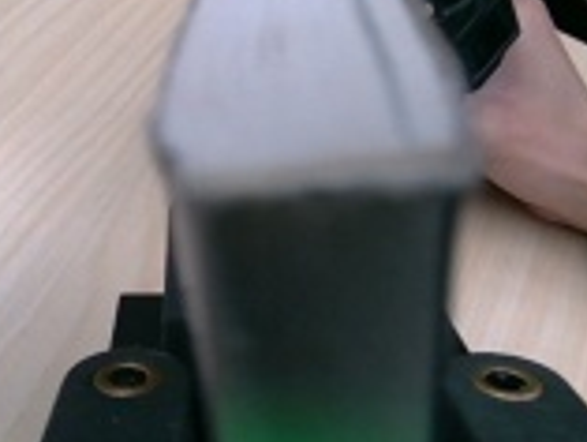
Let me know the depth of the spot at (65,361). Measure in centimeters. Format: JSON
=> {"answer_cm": 28.3}
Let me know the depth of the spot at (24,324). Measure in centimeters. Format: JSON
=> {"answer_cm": 28.7}
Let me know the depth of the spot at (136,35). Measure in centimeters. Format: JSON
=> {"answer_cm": 39.9}
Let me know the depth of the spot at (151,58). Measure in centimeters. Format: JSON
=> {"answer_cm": 39.3}
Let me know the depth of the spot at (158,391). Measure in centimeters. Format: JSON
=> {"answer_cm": 7.3}
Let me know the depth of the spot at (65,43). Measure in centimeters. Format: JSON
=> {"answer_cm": 38.0}
